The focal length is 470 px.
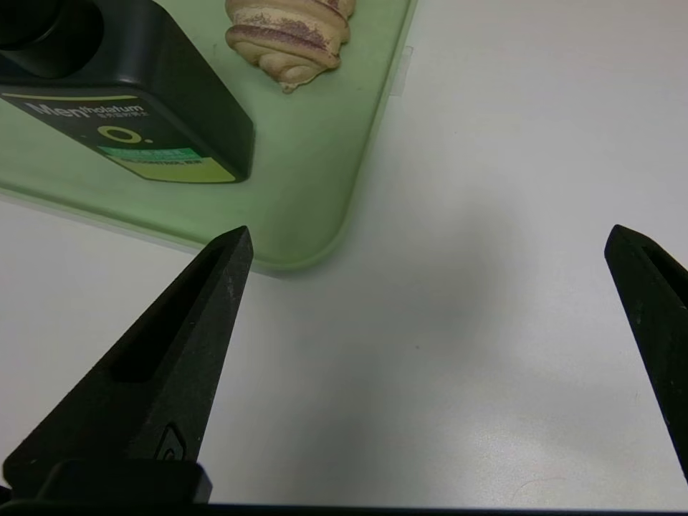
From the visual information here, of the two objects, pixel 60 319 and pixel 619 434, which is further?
pixel 60 319

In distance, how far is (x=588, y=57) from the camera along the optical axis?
0.24m

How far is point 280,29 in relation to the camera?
227 millimetres

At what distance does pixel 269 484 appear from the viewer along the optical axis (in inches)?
8.96

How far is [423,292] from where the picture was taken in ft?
0.76

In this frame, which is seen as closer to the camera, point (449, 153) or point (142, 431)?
point (142, 431)

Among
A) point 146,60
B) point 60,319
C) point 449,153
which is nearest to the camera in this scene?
point 146,60

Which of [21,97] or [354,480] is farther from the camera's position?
[354,480]

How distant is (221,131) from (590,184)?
0.18 m

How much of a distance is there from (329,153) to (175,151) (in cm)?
7.8

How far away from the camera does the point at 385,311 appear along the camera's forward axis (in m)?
0.23

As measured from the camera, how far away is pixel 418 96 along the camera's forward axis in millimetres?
250

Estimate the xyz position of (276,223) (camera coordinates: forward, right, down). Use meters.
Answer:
(0.248, -0.034, -0.018)

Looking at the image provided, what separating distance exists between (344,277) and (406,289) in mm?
32

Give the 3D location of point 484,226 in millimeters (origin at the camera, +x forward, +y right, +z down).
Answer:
(231, 72, -16)

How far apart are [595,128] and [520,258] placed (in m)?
0.08

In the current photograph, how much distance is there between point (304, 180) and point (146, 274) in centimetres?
9.8

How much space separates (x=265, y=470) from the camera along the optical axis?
22.9 cm

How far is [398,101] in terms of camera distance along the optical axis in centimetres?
25.2

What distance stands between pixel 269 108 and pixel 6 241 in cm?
16.5

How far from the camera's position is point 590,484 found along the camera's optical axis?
20.2 cm

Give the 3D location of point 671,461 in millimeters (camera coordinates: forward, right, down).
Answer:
(198, 150, 93)

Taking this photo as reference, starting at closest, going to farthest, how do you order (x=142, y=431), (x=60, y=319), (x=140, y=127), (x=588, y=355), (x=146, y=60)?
1. (x=142, y=431)
2. (x=146, y=60)
3. (x=140, y=127)
4. (x=588, y=355)
5. (x=60, y=319)
